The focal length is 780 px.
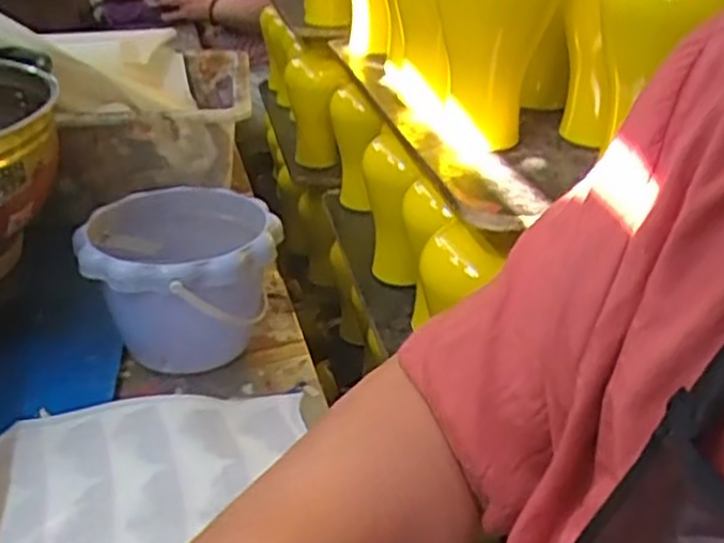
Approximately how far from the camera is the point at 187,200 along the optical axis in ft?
2.306

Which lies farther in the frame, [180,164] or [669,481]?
[180,164]

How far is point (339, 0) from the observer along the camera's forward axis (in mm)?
1247

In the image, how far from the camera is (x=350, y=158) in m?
1.135

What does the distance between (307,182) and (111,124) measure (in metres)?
0.604

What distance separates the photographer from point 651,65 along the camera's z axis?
0.586 m

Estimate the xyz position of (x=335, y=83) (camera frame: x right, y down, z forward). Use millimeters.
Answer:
(-45, -319, 1315)

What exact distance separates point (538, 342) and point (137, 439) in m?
0.356

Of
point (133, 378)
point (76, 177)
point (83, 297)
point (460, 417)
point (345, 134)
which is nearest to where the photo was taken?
point (460, 417)

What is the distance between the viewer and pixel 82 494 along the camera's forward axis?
1.689ft

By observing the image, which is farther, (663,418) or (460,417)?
(460,417)

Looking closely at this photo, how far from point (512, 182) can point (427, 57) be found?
0.788 ft

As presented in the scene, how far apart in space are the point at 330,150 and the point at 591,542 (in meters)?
1.223

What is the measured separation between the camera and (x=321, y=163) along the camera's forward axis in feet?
4.719

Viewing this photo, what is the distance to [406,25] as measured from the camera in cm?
79.8

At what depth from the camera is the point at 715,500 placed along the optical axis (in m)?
0.204

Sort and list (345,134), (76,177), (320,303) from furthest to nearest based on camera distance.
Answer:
(320,303), (345,134), (76,177)

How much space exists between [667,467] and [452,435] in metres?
0.117

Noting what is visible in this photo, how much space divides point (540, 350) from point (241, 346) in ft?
1.327

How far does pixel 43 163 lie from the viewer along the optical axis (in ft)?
2.068

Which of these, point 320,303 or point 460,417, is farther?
point 320,303

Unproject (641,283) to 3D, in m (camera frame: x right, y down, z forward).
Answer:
(0.092, 0.004, 0.257)

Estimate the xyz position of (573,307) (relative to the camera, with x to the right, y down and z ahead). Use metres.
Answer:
(0.076, 0.013, 0.278)
